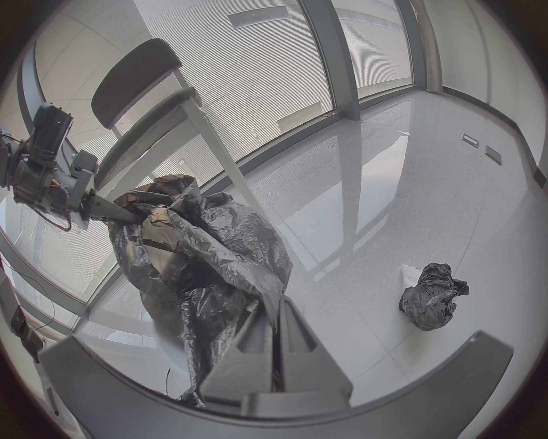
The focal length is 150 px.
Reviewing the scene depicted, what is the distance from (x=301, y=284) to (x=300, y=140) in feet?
2.590

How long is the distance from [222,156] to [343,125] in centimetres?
86.9

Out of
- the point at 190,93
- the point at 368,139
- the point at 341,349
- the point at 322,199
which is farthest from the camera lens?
the point at 368,139

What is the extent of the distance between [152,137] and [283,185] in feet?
1.639

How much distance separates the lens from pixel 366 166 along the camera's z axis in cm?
51.2

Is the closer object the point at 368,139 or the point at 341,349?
the point at 341,349

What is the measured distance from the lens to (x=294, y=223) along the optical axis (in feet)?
1.583

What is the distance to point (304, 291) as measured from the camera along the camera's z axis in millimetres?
345

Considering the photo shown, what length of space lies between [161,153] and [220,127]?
1.818 feet

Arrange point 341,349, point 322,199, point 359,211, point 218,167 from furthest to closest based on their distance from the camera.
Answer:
point 218,167
point 322,199
point 359,211
point 341,349

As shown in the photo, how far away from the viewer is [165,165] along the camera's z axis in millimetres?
630

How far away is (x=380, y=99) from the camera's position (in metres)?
0.828

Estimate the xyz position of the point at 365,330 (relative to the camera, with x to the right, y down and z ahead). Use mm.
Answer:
(196, 236, 236)

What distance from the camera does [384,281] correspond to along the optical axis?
0.279 metres

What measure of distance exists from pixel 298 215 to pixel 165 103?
0.460 metres

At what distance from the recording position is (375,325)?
0.233m

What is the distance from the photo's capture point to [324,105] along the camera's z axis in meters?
0.811

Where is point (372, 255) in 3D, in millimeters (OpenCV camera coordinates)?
(250, 90, 328)

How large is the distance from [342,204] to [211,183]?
0.667 metres

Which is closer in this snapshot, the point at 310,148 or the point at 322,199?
the point at 322,199

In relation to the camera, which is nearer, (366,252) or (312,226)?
(366,252)

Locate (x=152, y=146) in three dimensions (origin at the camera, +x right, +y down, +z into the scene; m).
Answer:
(-0.234, -0.141, 0.218)

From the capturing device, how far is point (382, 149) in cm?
53.5
